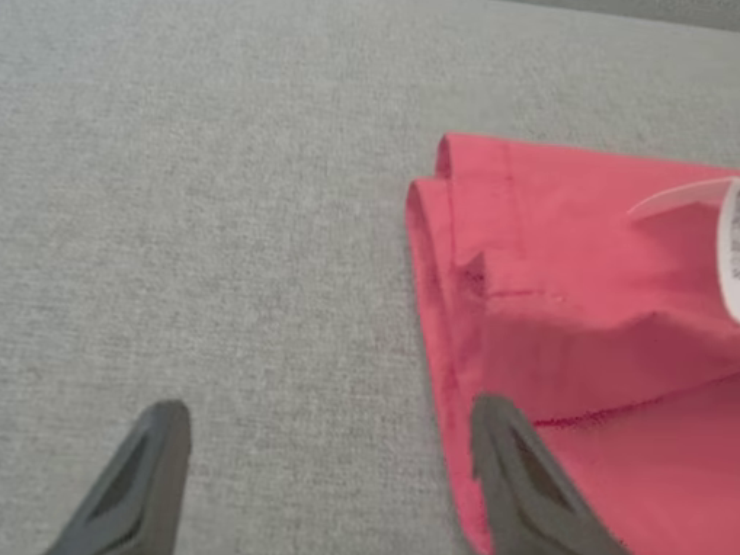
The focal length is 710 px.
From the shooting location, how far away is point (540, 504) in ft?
0.267

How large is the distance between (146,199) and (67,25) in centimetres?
12.6

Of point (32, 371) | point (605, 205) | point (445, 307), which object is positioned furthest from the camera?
point (605, 205)

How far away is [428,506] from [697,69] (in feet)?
0.823

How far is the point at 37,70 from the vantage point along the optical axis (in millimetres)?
250

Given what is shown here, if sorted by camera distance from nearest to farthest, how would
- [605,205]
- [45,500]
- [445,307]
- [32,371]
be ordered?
[45,500]
[32,371]
[445,307]
[605,205]

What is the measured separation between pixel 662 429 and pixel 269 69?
0.184 meters

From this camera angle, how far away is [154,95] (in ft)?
0.801

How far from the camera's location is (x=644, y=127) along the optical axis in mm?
264

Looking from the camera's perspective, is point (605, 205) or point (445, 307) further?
point (605, 205)

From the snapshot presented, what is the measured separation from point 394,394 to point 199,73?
15.4 cm

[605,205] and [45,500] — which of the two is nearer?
[45,500]

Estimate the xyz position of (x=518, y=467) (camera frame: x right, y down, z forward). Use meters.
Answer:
(0.018, 0.024, 0.088)

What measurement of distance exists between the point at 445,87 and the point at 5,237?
160 mm

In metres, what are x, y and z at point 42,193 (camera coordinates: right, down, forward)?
(-0.092, -0.024, 0.198)

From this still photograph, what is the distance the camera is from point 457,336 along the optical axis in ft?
0.546

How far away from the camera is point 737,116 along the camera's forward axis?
11.00 inches

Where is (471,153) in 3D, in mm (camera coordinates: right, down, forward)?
(28, -35, 207)

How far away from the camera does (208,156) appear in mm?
219

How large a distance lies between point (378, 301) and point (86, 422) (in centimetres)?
7.6

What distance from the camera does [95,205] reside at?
196mm

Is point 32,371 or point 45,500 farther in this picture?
point 32,371

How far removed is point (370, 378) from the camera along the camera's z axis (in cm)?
16.4
